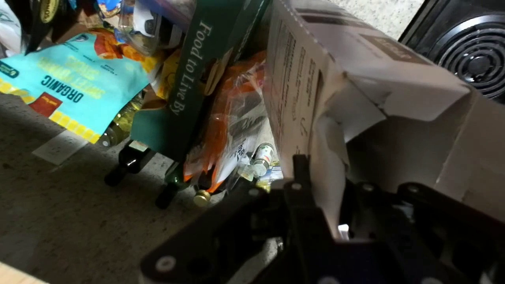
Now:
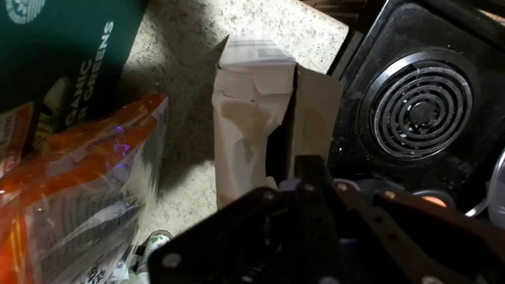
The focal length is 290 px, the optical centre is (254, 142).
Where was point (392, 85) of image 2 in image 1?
[454, 42]
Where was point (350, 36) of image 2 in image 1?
[426, 2]
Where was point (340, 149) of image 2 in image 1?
hidden
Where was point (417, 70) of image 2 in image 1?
[478, 30]
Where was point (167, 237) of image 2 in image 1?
[270, 148]
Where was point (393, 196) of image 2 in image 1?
on the gripper
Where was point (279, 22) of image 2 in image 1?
out of view
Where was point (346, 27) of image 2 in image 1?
out of view
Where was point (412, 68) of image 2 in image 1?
[474, 29]
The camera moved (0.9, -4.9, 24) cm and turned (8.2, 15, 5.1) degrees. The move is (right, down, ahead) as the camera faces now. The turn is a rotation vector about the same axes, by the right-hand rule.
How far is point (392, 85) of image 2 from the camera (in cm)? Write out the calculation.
In image 1: (454, 42)
Lens distortion: small
Corrected for the turn = (454, 42) rotated by (-8.2, -15, -5.1) degrees = (346, 84)
Shift in x = 346 - 392 = -46 px
Pixels from centre = 346 - 254 = 92 px
Depth = (focal length * move right - pixels from centre * move ahead) / shift = (290 * 0.9 - 92 * 24) / (-46) = (261 - 2208) / (-46) = -1947 / (-46) = 42.3 cm
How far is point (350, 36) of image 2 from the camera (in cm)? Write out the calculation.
In image 1: (426, 2)
Lens distortion: small
Corrected for the turn = (426, 2) rotated by (-8.2, -15, -5.1) degrees = (320, 52)
Shift in x = 320 - 350 = -30 px
Pixels from centre = 320 - 254 = 66 px
Depth = (focal length * move right - pixels from centre * move ahead) / shift = (290 * 0.9 - 66 * 24) / (-30) = (261 - 1584) / (-30) = -1323 / (-30) = 44.1 cm
